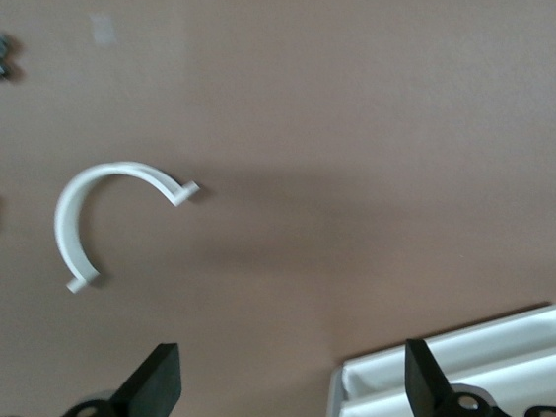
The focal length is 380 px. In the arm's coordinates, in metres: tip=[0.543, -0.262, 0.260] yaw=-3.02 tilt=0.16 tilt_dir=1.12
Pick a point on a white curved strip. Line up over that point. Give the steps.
White curved strip: pixel (75, 192)
Where the gripper would land: (329, 208)
Error right in the picture ≈ -0.283 m
Error up in the picture ≈ 0.022 m
Picture right, in the arm's axes = (cos(yaw), sin(yaw)) = (cos(-3.02), sin(-3.02)) = (-0.993, -0.121)
Picture up, in the arm's axes = (-sin(yaw), cos(yaw)) = (0.121, -0.993)
Move = error right · picture right + error up · picture up = -0.283 · (-0.993, -0.121) + 0.022 · (0.121, -0.993) = (0.284, 0.012) m
Goal = tip + move = (0.543, -0.262) + (0.284, 0.012) = (0.827, -0.250) m
Distance to move = √(0.284² + 0.012²) = 0.284 m
Already lined up (within 0.02 m)? 0.284 ≥ 0.02, so no
